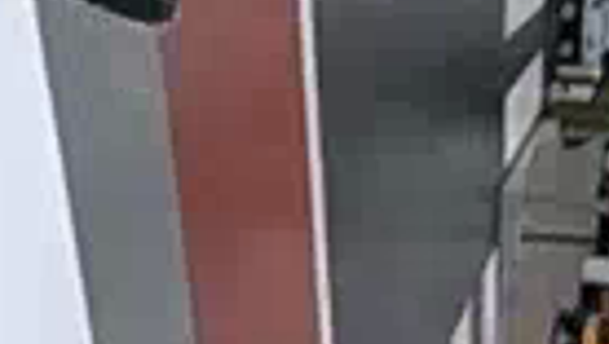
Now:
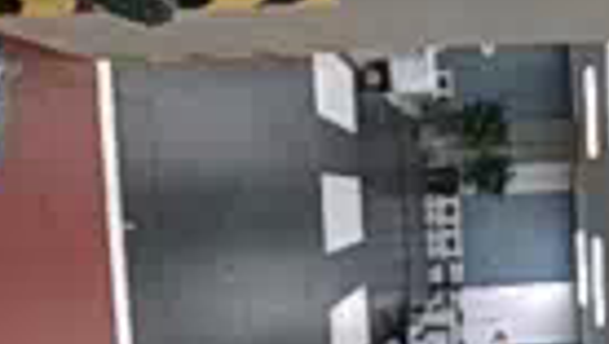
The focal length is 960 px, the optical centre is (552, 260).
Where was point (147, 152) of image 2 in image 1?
out of view
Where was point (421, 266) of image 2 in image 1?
out of view
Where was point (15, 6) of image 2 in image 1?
out of view
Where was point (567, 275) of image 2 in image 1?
out of view
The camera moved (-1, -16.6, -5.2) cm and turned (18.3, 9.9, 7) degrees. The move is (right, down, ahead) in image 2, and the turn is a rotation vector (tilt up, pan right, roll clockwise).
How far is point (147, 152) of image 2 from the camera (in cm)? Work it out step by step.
Match in image 1: out of view, so can't triangulate
Depth by eye ≈ 319.3 cm
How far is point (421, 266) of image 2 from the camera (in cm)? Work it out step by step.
Match in image 1: out of view, so can't triangulate
Depth by eye ≈ 1106.2 cm
